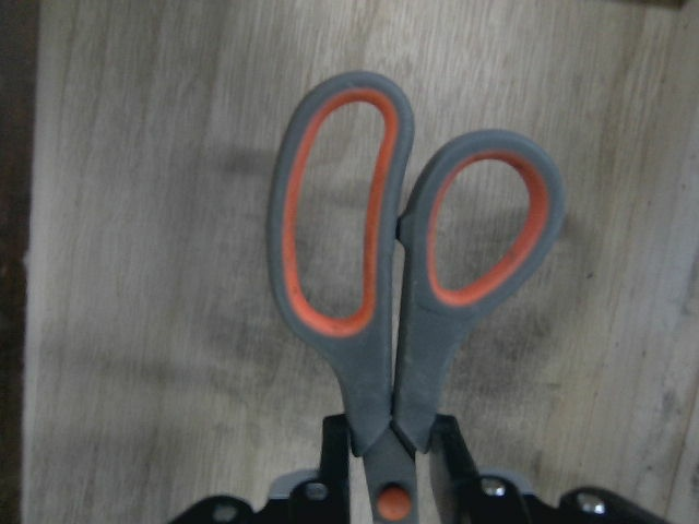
How far is the scissors at (371, 274) from the surface at (363, 168)? Roughly is fine. Write numbers in words.

two inches

How far away from the viewer does the scissors at (371, 274) sit? Roughly is fine. Write numbers in words.

five inches

Which of these is closer to the viewer: the surface at (461, 460) or the surface at (494, 87)?

the surface at (461, 460)

Estimate how far the surface at (462, 274) lies from the surface at (534, 60) in the physical scene. Roughly is fine. Write numbers in words.

three inches

